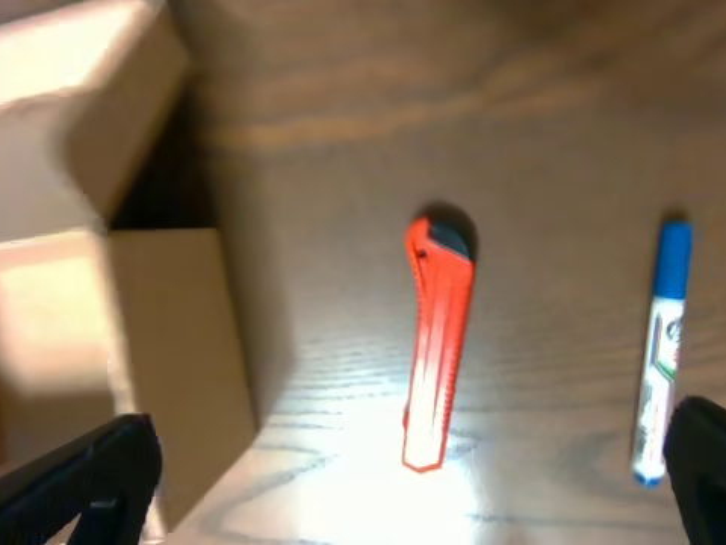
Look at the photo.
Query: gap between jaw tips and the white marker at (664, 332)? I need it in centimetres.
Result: 20.2
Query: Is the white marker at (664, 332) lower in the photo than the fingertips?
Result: no
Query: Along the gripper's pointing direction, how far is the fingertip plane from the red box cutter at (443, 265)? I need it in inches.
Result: 6.4
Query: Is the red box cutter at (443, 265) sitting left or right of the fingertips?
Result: right
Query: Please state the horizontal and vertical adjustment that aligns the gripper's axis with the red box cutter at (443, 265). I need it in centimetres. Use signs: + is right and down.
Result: (2.5, 3.3)
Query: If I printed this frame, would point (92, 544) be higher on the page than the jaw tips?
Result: no
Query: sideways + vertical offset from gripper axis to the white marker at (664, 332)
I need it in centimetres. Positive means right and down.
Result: (13.5, 5.8)
